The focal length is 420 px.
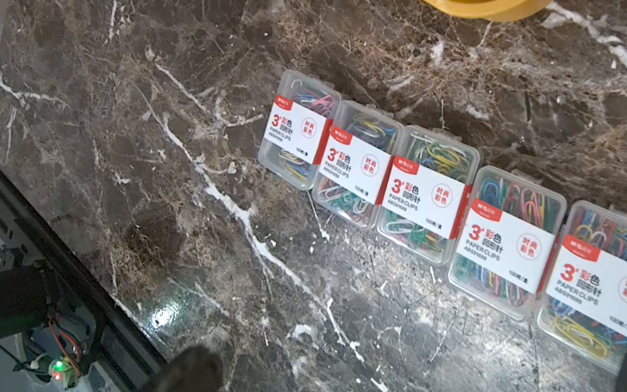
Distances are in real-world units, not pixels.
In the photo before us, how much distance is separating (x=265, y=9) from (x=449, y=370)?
0.286 meters

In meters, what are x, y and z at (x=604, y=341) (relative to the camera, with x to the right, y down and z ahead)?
(0.145, 0.069, 0.195)

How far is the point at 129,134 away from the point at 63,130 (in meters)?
0.124

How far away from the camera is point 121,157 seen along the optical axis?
49.0 centimetres

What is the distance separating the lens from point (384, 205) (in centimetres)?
26.7

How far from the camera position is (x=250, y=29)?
0.361m

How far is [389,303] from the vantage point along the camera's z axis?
0.303 meters

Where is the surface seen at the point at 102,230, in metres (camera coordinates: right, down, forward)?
(-0.209, 0.027, 0.521)

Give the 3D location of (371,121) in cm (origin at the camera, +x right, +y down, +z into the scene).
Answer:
(3.9, -4.5, 27.4)

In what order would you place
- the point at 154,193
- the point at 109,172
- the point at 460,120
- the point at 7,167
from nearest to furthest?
the point at 460,120 < the point at 154,193 < the point at 109,172 < the point at 7,167

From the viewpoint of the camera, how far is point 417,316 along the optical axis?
11.39 inches

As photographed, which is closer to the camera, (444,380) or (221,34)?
(444,380)

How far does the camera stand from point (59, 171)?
0.568 m

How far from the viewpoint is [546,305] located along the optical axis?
21.2 cm

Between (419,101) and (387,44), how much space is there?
45mm

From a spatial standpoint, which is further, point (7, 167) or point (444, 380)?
point (7, 167)

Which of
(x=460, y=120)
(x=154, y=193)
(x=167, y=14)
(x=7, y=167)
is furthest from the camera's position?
(x=7, y=167)

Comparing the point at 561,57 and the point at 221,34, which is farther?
the point at 221,34

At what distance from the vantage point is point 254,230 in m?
0.379

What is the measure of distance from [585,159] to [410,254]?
0.128 m

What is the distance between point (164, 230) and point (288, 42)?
0.704 feet

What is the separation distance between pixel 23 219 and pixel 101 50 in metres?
0.232

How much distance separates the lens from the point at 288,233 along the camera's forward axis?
356 mm
